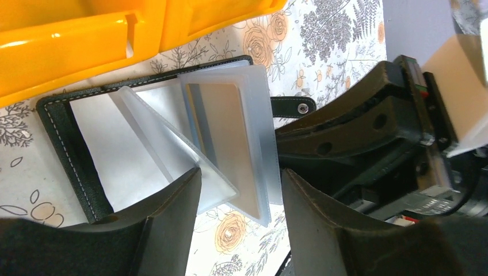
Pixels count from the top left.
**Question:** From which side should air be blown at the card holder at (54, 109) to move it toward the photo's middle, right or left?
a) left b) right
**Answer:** a

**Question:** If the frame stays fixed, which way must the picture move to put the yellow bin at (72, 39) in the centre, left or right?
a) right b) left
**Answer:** a

